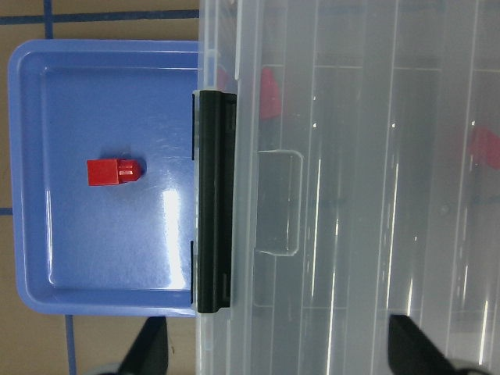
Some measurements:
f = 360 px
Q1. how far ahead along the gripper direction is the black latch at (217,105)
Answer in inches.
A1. 5.3 inches

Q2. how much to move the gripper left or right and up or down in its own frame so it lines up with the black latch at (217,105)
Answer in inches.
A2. 1.5 inches left and 4.3 inches up

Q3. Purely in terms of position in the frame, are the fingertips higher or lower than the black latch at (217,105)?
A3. lower

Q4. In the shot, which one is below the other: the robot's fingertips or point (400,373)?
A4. point (400,373)

